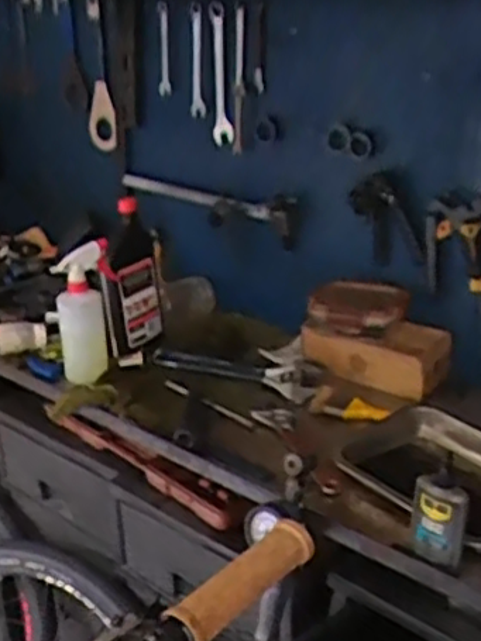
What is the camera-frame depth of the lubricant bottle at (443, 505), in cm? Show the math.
Edges: (448, 452), (434, 565)
Actual span parallel to the image plane ≈ 12.0 cm
Apparent span = √((448 − 434)² + (565 − 452)²) = 114 px
Focal length ≈ 820 px
Depth = focal length × actual span / apparent span = 820 × 12.0 / 114 = 86.3 cm
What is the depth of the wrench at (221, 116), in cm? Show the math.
Edges: (219, 2), (223, 146)
Actual span parallel to the image plane ≈ 23.9 cm
Apparent span = √((223 − 219)² + (146 − 2)²) = 144 px
Depth = focal length × actual span / apparent span = 820 × 23.9 / 144 = 136.1 cm
